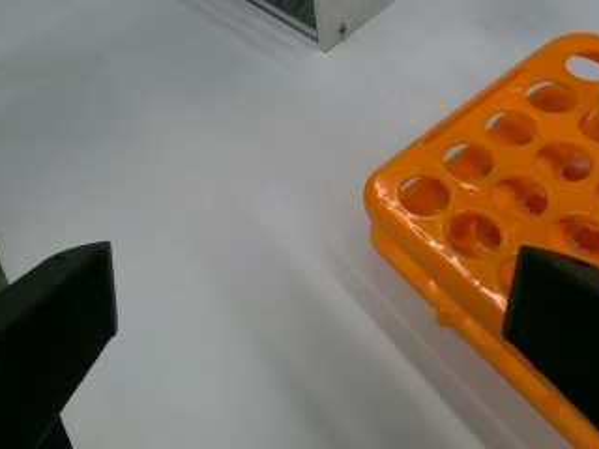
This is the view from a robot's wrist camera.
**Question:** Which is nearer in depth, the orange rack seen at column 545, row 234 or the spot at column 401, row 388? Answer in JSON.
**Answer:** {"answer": "orange rack seen at column 545, row 234"}

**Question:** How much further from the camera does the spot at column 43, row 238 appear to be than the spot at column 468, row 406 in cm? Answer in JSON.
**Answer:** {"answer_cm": 7.6}

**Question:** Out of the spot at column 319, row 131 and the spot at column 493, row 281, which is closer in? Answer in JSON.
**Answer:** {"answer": "spot at column 493, row 281"}

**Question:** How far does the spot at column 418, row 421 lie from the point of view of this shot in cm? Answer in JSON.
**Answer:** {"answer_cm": 16.2}

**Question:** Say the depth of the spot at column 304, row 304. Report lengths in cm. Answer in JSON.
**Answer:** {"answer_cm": 19.3}

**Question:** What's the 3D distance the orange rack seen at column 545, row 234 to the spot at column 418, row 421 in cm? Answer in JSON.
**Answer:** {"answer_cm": 8.4}

